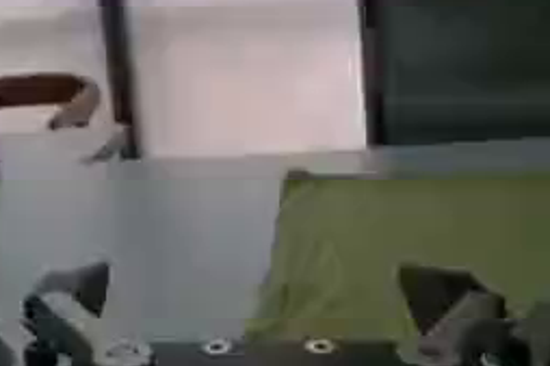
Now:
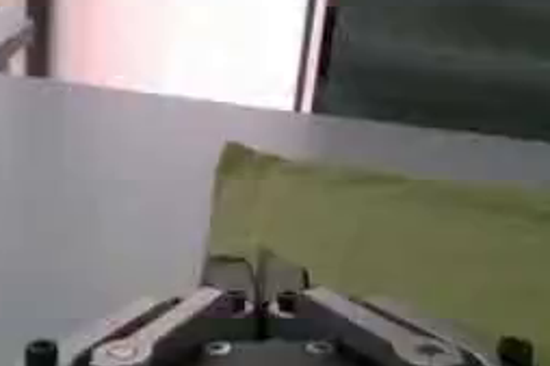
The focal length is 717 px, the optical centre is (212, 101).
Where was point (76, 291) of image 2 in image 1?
[188, 268]
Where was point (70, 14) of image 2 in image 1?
[156, 133]
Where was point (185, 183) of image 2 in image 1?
[259, 203]
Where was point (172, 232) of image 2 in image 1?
[251, 231]
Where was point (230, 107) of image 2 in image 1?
[291, 154]
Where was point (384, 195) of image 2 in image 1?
[414, 189]
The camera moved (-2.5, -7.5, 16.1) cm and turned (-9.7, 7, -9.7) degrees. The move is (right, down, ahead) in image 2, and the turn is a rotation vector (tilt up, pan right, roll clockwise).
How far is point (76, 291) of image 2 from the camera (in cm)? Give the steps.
Match in image 1: (188, 268)
Lens distortion: small
With the camera's turn undone = (188, 268) rotated by (9.7, -7, 9.7) degrees = (84, 132)
Shift in y = 132 - 291 = -159 px
Pixels from centre = 132 - 101 = 31 px
Depth = (focal length * move down - pixels from centre * move ahead) / shift = (717 * (-7.5) - 31 * 16.1) / (-159) = (-5377.5 - 499.1) / (-159) = -5876.6 / (-159) = 37.0 cm
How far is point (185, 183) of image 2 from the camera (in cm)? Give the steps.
Match in image 1: (259, 203)
Lens distortion: small
With the camera's turn undone = (259, 203) rotated by (9.7, -7, 9.7) degrees = (164, 80)
Shift in y = 80 - 183 = -103 px
Pixels from centre = 80 - 101 = -21 px
Depth = (focal length * move down - pixels from centre * move ahead) / shift = (717 * (-7.5) - (-21) * 16.1) / (-103) = (-5377.5 - (-338.1)) / (-103) = -5039.4 / (-103) = 48.9 cm
